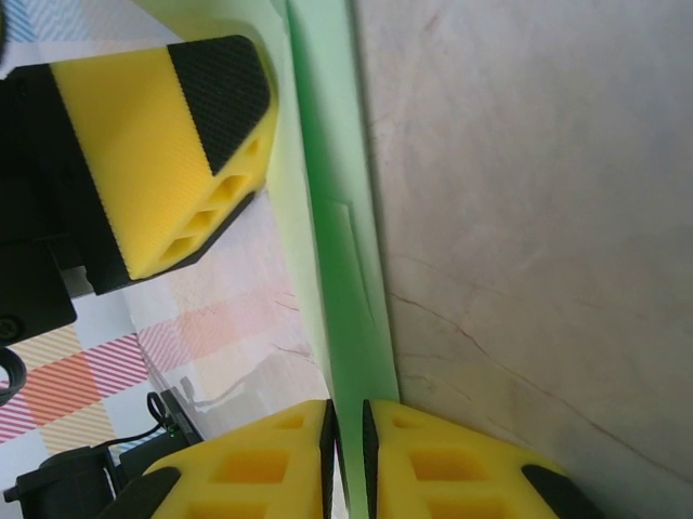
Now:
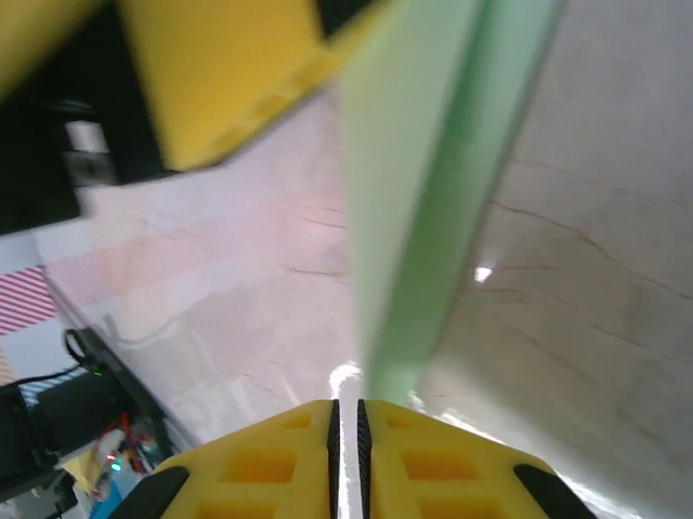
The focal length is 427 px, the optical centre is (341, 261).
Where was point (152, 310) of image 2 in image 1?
[202, 378]
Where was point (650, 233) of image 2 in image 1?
[504, 327]
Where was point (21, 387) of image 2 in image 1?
[110, 448]
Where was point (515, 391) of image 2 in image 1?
hidden
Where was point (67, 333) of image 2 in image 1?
[150, 396]
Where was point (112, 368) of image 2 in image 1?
[183, 430]
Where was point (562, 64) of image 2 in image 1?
[404, 169]
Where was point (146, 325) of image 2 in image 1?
[201, 392]
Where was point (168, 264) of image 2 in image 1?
[205, 337]
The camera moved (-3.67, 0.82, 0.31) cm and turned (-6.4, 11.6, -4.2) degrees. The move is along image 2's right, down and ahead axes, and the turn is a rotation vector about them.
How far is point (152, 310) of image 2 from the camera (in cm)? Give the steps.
In image 1: (202, 378)
Lens distortion: small
Corrected for the turn = (202, 378) rotated by (6.4, -11.6, 4.2) degrees = (96, 322)
Shift in x = 96 − 152 = -56 px
Pixels from centre = 96 − 341 = -245 px
Depth = (focal length × move right − pixels from centre × move ahead) / shift = (427 × (-3.67) − (-245) × 0.31) / (-56) = (-1567.09 − (-75.95)) / (-56) = -1491.14 / (-56) = 26.6 cm
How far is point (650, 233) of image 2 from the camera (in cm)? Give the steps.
In image 1: (504, 327)
Lens distortion: small
Corrected for the turn = (504, 327) rotated by (6.4, -11.6, 4.2) degrees = (406, 284)
Shift in x = 406 − 650 = -244 px
Pixels from centre = 406 − 341 = 65 px
Depth = (focal length × move right − pixels from centre × move ahead) / shift = (427 × (-3.67) − 65 × 0.31) / (-244) = (-1567.09 − 20.15) / (-244) = -1587.24 / (-244) = 6.5 cm
